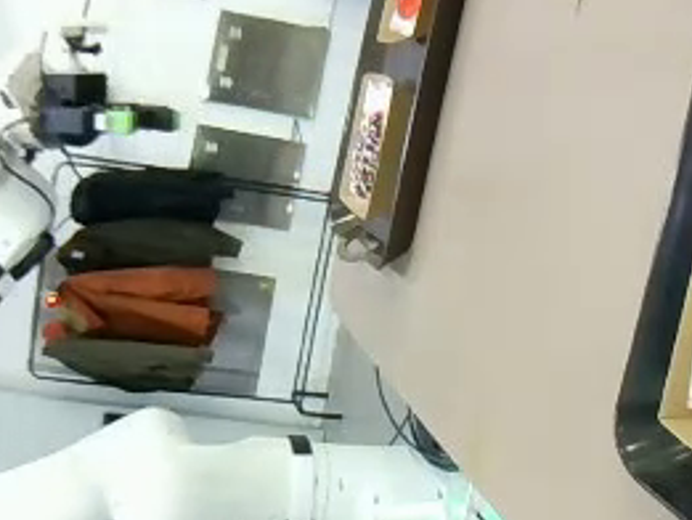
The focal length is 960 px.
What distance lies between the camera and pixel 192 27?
4.30 meters

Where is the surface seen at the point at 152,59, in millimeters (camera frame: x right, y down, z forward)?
(-888, -916, 4277)

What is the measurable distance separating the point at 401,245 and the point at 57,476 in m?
0.46

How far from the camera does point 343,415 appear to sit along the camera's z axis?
431.9 cm

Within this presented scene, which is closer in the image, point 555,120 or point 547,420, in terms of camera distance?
point 547,420

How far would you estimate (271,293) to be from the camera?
14.866 ft

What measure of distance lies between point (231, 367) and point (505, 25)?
3885 mm

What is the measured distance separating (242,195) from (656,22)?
156.45 inches

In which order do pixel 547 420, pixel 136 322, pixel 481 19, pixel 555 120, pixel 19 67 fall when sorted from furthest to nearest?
pixel 136 322 > pixel 19 67 > pixel 481 19 > pixel 555 120 > pixel 547 420

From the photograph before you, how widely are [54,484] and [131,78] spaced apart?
3.49m

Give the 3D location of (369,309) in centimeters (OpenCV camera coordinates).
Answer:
(2.5, 5.3, 103.6)

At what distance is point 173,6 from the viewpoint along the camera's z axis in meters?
4.26

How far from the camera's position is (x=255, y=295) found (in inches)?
177.89

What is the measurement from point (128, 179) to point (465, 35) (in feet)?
11.23

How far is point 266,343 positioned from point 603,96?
4037 mm

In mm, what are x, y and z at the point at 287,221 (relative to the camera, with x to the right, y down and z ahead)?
(-276, -182, 4511)

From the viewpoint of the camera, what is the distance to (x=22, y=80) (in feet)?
3.47

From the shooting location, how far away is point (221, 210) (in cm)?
441.4

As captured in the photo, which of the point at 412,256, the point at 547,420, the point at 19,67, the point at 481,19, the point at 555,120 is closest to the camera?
the point at 547,420

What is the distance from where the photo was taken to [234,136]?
4413 mm

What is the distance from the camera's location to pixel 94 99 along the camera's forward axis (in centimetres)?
106.9

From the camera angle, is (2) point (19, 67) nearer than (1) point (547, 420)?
No
